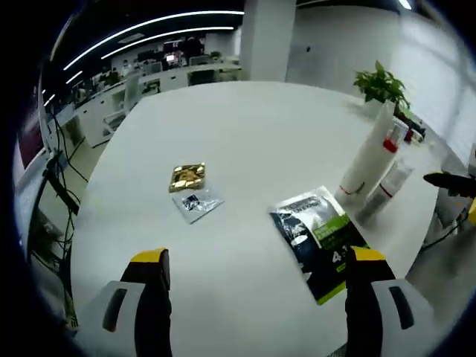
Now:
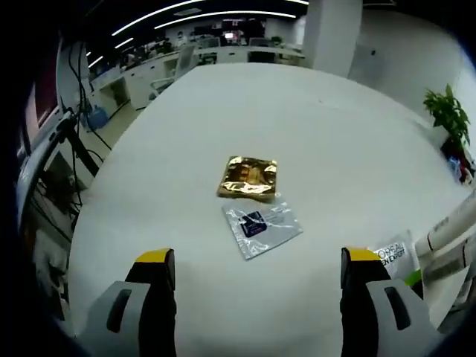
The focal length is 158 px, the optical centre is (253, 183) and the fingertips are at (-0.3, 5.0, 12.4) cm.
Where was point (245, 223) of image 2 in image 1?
[187, 203]
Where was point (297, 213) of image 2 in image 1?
[220, 191]
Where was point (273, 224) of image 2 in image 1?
[203, 200]
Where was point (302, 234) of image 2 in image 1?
[224, 203]
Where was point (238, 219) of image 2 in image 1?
[182, 202]
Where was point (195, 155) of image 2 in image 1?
[151, 171]
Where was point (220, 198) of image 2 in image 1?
[170, 193]
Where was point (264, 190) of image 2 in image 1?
[196, 181]
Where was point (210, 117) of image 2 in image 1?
[159, 144]
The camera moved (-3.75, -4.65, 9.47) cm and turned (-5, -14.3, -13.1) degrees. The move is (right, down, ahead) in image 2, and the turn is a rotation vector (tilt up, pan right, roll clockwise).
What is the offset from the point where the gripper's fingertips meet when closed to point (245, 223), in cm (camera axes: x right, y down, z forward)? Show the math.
In image 1: (187, 203)
Lens distortion: small
Without the rotation = (187, 203) rotated by (5, 14.3, 13.1) degrees = (229, 178)
Disparity in y = 178 - 223 = -45 px
Pixels from centre = 178 - 183 = -5 px
Depth = (focal length * move down - pixels from centre * move ahead) / disparity = (158 * (-4.65) - (-5) * 9.47) / (-45) = (-734.7 - (-47.35)) / (-45) = -687.35 / (-45) = 15.3 cm
Right of the camera = (x - centre x) * depth / focal length = (245 - 253) * 15.3 / 158 = -0.8 cm
Down from the camera = (y - centre y) * depth / focal length = (223 - 183) * 15.3 / 158 = 3.9 cm
From the fingertips = (right, down, depth) - fingertips = (-0.8, 3.9, 15.3) - (-0.3, 5.0, 12.4) = (-0.5, -1.1, 2.9) cm
Is that point where the fingertips would close? no
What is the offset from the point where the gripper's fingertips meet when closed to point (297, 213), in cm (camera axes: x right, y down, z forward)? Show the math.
In image 1: (220, 191)
Lens distortion: small
Without the rotation = (220, 191) rotated by (5, 14.3, 13.1) degrees = (260, 174)
Disparity in y = 174 - 213 = -39 px
Pixels from centre = 174 - 183 = -9 px
Depth = (focal length * move down - pixels from centre * move ahead) / disparity = (158 * (-4.65) - (-9) * 9.47) / (-39) = (-734.7 - (-85.23)) / (-39) = -649.47 / (-39) = 16.7 cm
Right of the camera ≈ 4.8 cm
Down from the camera ≈ 3.3 cm
From the fingertips = (right, down, depth) - fingertips = (4.8, 3.3, 16.7) - (-0.3, 5.0, 12.4) = (5.1, -1.7, 4.3) cm
Is that point where the fingertips would close? no
